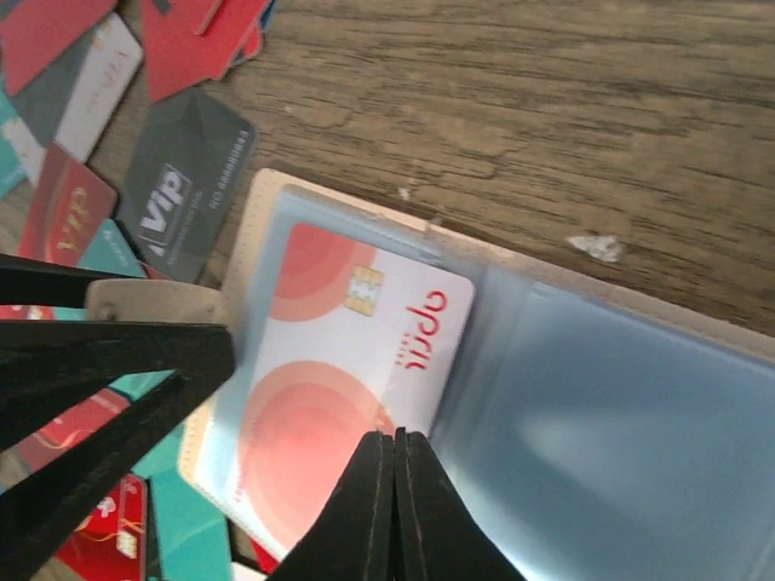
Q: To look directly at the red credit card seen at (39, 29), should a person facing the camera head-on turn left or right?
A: Right
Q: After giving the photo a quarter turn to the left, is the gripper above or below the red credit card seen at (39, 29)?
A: Above
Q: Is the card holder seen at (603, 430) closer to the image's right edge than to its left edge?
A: Yes
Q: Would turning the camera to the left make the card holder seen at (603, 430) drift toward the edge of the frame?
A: Yes
